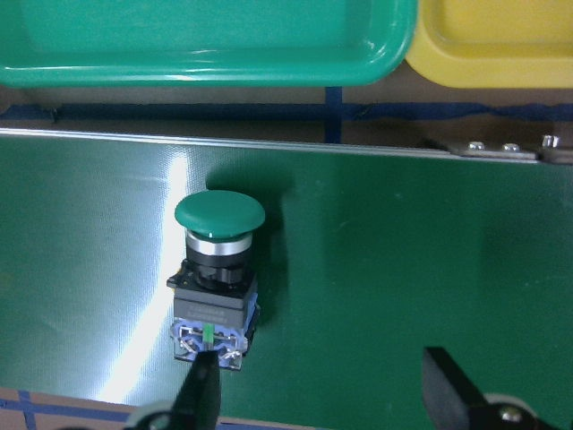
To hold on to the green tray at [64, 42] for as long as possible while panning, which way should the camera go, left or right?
Left
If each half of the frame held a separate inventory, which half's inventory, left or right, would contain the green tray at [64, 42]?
Left
